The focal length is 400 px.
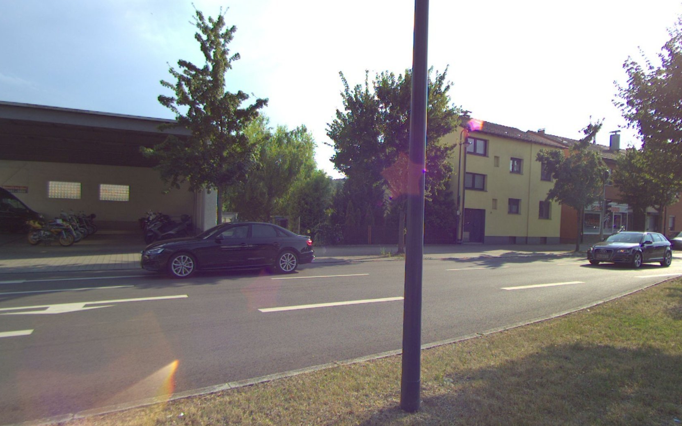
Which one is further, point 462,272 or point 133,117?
point 133,117

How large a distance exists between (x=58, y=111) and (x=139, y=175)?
19.4 meters

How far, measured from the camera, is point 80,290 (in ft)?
26.6

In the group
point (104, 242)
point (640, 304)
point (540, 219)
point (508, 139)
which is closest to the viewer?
point (640, 304)

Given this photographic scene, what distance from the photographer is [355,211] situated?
22.5m

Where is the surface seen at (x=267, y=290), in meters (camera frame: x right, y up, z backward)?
(-1.50, -1.54, -8.34)

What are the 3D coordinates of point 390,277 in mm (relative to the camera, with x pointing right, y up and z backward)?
(1289, -1635, -10531)

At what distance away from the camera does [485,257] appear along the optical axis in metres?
17.3

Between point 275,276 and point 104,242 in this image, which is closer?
point 275,276

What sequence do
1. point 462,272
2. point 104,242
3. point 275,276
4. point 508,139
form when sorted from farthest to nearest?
point 508,139
point 104,242
point 462,272
point 275,276

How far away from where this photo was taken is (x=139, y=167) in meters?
33.6

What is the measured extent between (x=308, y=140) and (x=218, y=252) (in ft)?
66.2

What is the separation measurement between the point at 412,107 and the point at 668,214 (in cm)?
4871

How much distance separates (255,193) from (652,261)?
2171 centimetres

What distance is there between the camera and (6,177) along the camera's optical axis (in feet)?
99.2

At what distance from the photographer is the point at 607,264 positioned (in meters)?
14.9

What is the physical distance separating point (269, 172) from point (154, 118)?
1153cm

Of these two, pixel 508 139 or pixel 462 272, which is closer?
pixel 462 272

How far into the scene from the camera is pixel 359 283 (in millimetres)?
9489

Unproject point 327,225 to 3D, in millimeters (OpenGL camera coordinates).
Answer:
(-687, -637, -21252)

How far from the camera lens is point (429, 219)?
2468 cm

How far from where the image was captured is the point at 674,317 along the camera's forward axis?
5808mm

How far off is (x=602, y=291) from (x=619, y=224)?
32.9 m
